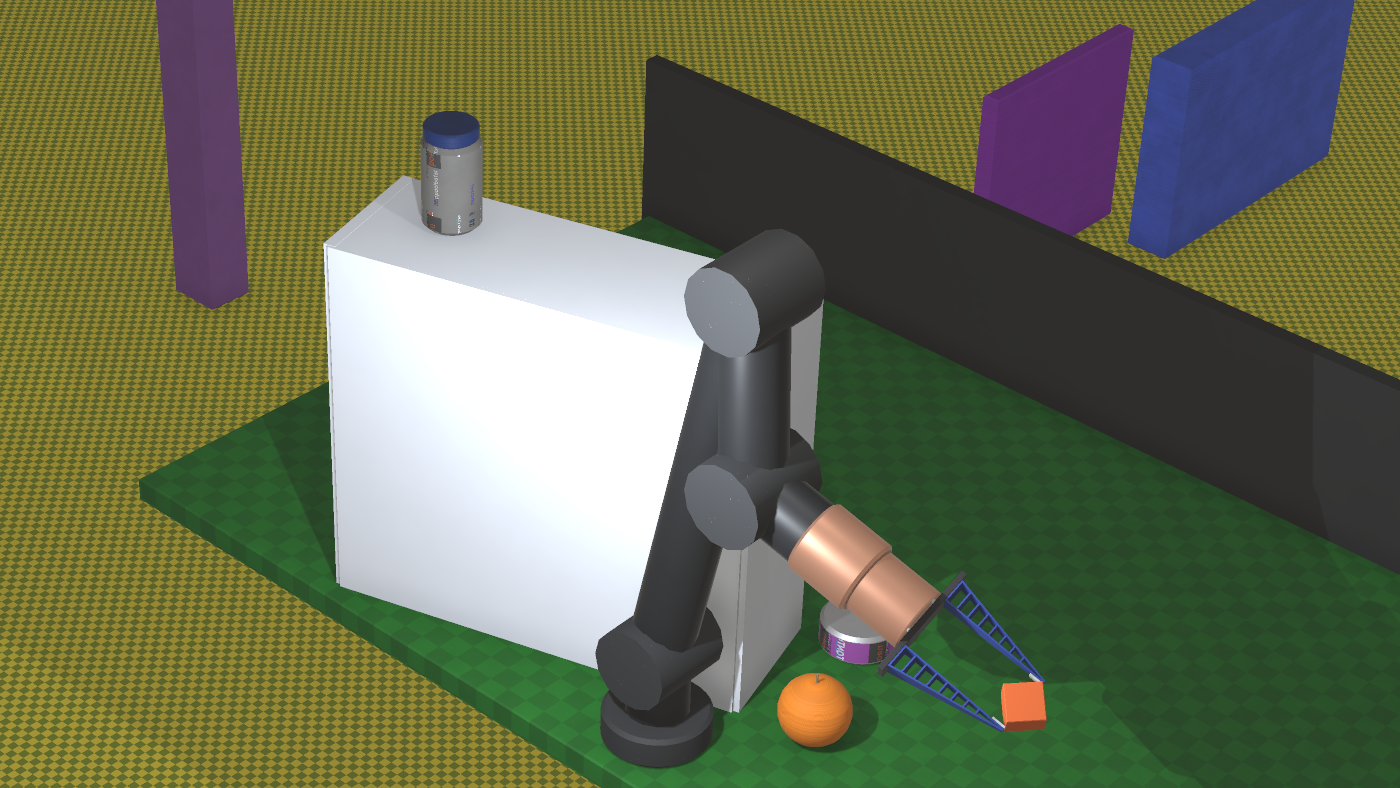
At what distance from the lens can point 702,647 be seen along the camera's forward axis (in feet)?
9.462

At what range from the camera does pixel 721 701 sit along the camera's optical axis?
298.8 cm

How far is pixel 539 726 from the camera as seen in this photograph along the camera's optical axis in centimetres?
296.2

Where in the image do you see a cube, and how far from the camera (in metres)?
[1023, 706], 2.582 metres

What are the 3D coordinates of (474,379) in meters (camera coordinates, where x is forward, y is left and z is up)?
(2.919, 0.222, 0.014)

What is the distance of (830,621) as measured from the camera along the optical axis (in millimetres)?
3065

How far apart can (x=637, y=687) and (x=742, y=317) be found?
0.476 m

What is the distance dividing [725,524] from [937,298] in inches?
37.39

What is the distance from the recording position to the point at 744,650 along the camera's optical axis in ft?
9.689

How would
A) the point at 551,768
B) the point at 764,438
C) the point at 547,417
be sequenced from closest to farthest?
the point at 764,438
the point at 547,417
the point at 551,768

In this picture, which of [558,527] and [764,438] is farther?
[558,527]

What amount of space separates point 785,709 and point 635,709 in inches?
5.94

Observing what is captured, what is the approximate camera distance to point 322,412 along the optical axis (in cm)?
341.9

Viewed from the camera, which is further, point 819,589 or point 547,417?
point 547,417

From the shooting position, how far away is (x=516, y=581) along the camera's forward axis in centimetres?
302.9

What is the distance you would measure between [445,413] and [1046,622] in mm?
681

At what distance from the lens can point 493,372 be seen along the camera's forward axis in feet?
9.528

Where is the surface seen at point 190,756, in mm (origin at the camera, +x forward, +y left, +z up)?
(4260, 731, -520)
